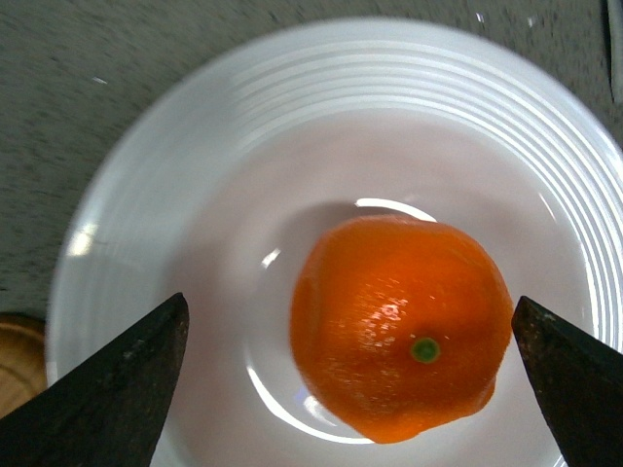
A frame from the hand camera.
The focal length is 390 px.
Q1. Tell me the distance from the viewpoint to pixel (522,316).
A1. 3.8 inches

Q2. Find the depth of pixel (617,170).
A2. 5.7 inches

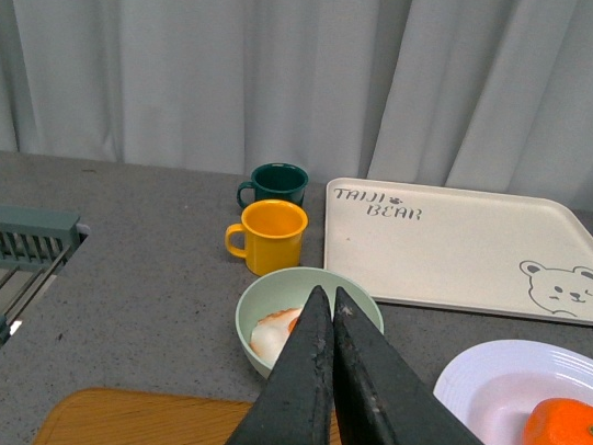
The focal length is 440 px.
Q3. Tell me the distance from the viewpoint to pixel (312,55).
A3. 24.4 inches

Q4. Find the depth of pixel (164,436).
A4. 13.4 inches

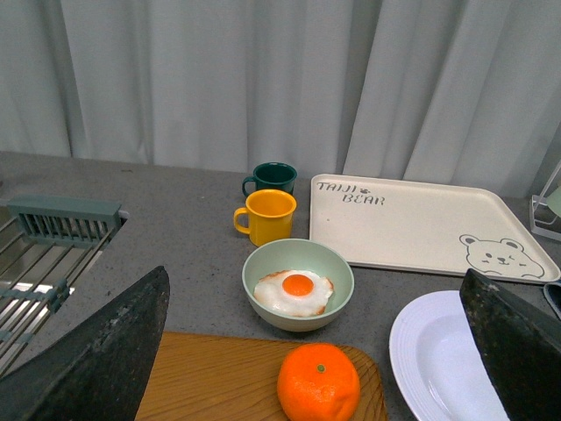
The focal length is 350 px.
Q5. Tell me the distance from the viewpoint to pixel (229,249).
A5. 21.3 inches

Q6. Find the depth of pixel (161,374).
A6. 13.9 inches

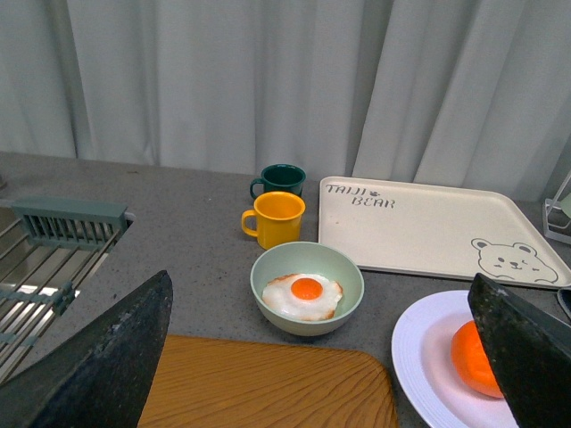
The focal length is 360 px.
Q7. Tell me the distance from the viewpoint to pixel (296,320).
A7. 14.7 inches

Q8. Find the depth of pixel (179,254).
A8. 21.0 inches

